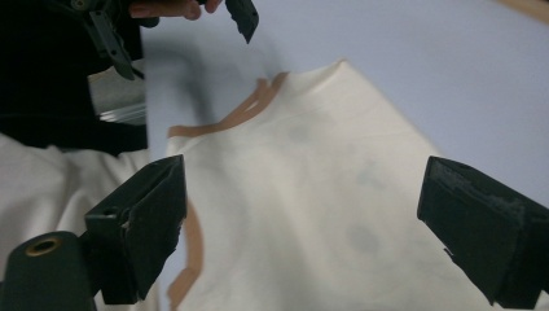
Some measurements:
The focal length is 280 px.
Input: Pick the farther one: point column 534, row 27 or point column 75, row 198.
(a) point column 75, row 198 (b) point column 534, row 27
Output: (b)
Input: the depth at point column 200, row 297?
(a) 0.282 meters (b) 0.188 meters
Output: (b)
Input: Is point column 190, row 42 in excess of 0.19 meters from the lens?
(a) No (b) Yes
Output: (b)
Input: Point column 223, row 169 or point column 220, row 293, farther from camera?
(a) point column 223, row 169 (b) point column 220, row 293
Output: (a)
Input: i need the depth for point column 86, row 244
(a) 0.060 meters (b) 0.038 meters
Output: (a)
